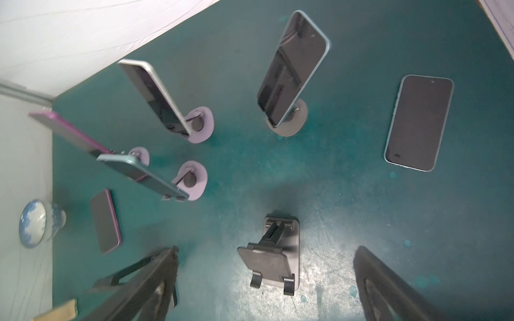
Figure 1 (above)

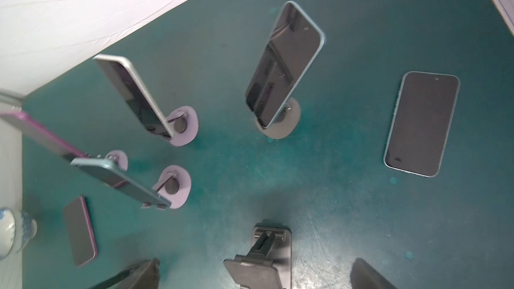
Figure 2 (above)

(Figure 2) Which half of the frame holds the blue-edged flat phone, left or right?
Right
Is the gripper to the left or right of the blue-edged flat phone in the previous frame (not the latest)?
Left
